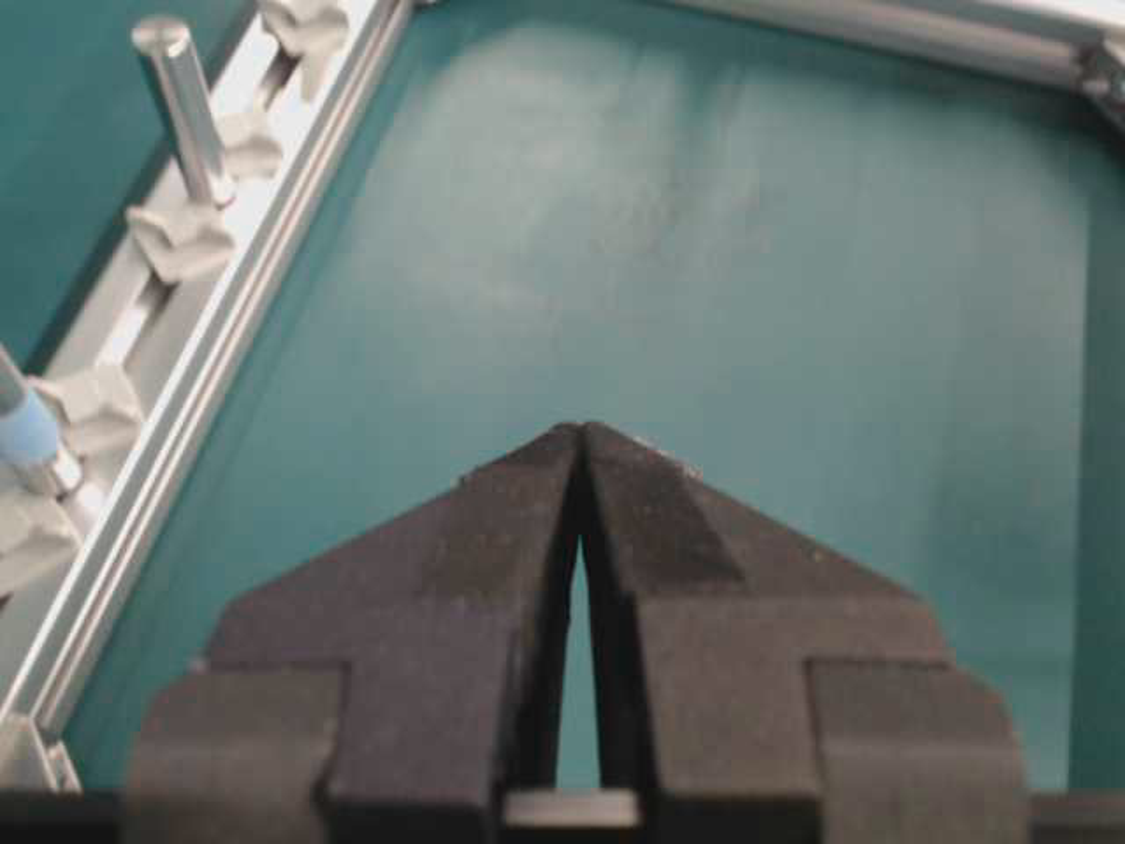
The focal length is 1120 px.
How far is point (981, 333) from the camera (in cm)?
30.9
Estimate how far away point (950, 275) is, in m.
0.318
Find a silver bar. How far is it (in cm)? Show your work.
Location: (162, 43)
Opposite edges: (164, 119), (207, 103)
Size in pixels = √((207 - 164)² + (119 - 103)²) = 46 px
Real size ≈ 1.0 cm
Distance from the camera = focal length × real size / size in pixels = 1120 × 1.0 / 46 = 24.3 cm
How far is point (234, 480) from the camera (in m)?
0.277
